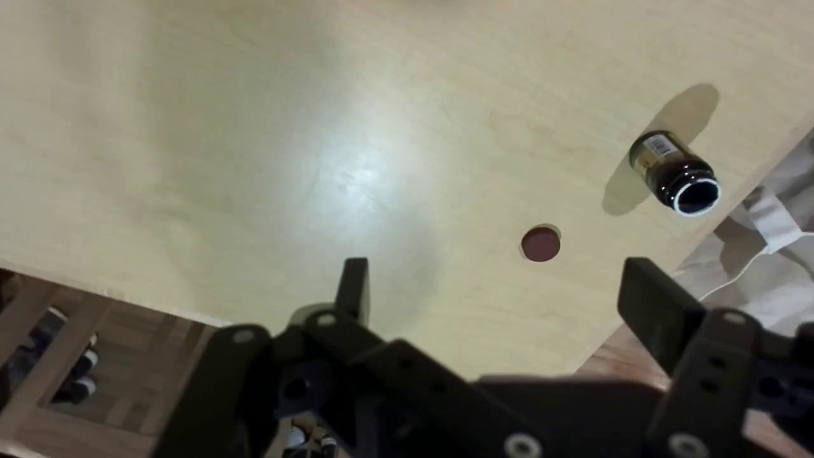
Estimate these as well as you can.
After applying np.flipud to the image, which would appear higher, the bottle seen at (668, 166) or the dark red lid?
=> the dark red lid
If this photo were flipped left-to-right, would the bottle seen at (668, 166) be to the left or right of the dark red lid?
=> left
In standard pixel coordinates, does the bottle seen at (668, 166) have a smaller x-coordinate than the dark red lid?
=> no
